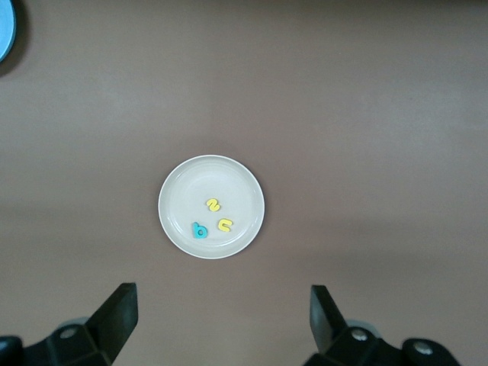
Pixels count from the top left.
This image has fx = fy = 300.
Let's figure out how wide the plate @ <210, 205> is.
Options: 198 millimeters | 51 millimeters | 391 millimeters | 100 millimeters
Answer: 198 millimeters
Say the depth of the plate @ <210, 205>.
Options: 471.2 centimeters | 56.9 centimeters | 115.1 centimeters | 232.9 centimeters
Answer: 56.9 centimeters
